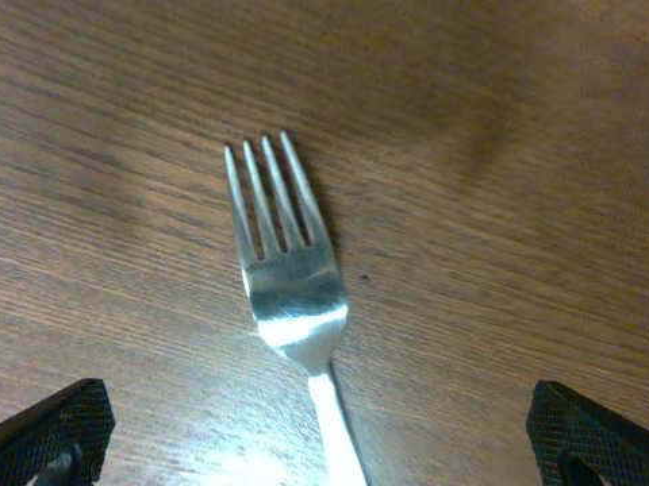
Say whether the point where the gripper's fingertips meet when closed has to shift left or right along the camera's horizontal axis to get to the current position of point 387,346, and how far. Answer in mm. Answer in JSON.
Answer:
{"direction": "right", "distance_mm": 23}

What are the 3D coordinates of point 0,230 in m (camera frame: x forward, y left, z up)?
(0.120, 0.091, 0.004)

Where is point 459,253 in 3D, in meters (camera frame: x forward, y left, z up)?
(0.143, -0.043, -0.003)

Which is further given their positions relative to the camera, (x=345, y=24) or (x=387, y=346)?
(x=387, y=346)

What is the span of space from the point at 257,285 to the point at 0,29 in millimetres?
95

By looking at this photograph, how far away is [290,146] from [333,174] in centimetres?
1.6

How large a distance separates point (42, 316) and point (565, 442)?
0.136 meters

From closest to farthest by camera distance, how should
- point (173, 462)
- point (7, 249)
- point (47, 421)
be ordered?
point (47, 421), point (7, 249), point (173, 462)

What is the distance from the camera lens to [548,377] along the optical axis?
157 mm

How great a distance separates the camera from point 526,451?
0.162 metres

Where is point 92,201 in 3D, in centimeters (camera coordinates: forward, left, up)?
(12.2, 6.6, 1.2)

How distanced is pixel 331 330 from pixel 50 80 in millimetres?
104

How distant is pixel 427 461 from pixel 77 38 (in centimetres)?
17.2

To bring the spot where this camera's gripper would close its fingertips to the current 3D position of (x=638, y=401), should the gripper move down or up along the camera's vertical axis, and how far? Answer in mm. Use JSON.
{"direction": "down", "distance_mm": 25}

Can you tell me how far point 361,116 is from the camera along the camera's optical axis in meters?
0.130

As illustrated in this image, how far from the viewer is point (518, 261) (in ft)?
0.481

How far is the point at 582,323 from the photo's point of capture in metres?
0.155

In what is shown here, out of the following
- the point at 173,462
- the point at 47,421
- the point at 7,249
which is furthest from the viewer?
the point at 173,462

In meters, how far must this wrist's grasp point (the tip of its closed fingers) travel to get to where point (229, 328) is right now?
0.050

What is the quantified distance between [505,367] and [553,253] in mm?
43

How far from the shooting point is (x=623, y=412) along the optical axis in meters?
0.165

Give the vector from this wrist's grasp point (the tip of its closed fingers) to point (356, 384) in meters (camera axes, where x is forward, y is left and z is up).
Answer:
(0.051, -0.013, -0.012)

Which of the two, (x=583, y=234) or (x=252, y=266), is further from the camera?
(x=583, y=234)

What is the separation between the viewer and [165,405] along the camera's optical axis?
13.7 cm

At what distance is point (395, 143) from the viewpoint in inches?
5.22

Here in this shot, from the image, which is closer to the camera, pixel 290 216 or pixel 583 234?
pixel 290 216

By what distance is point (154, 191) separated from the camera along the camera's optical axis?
124 mm
